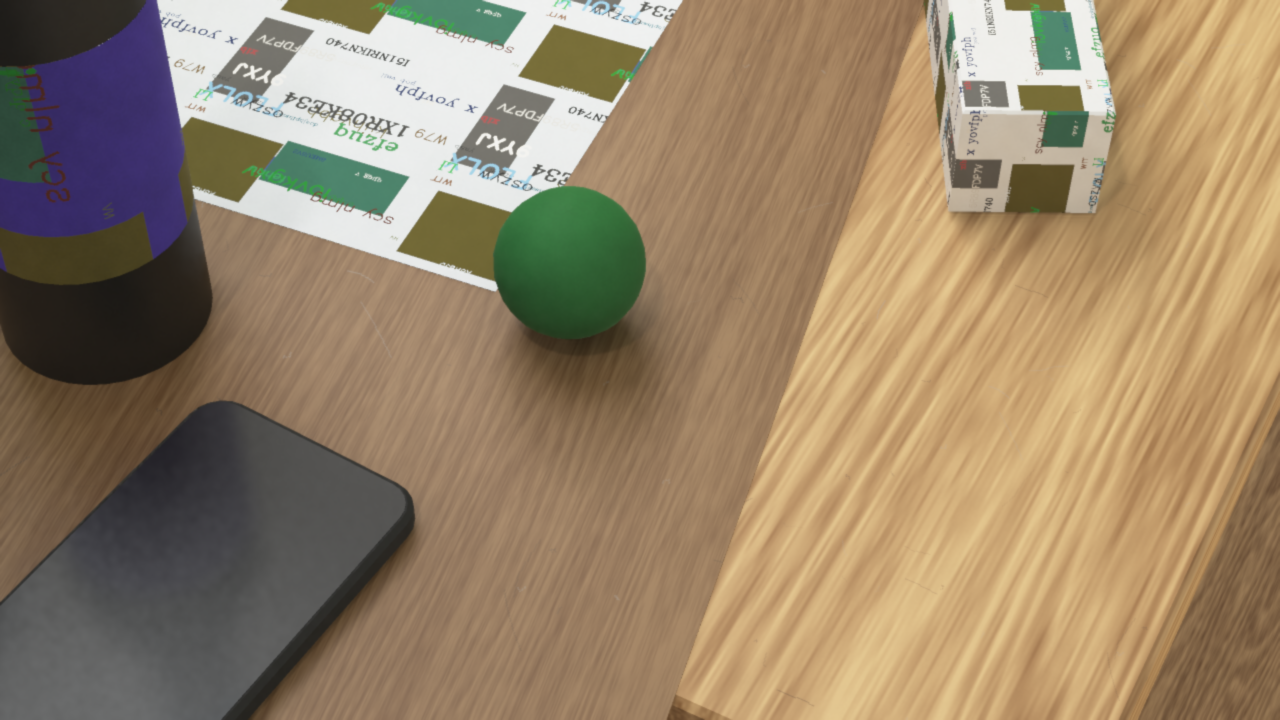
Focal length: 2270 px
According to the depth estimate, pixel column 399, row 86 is 28.3 inches from the camera.
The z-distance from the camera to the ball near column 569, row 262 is 24.2 inches.
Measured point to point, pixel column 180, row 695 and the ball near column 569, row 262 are 6.1 inches apart.
